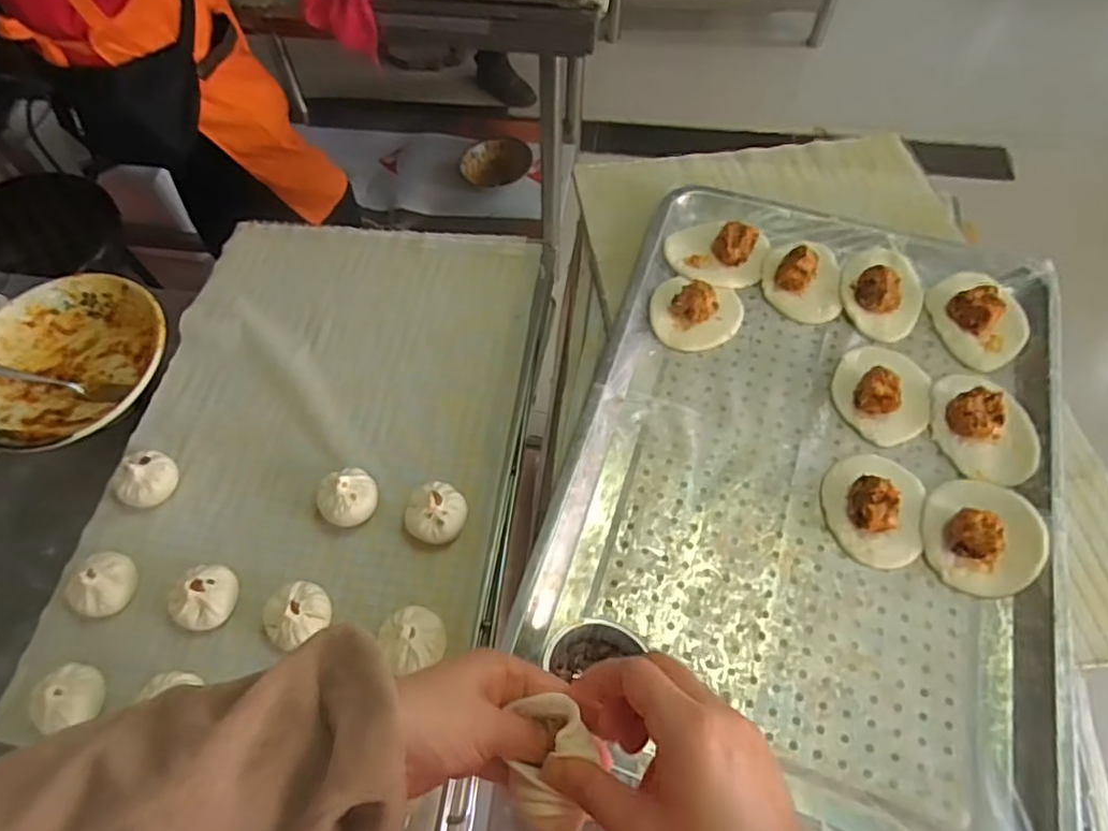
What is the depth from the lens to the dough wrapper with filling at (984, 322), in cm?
61.3
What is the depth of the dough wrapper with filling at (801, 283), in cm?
65.3
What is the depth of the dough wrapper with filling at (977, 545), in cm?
51.7
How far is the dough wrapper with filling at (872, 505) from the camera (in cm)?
53.6
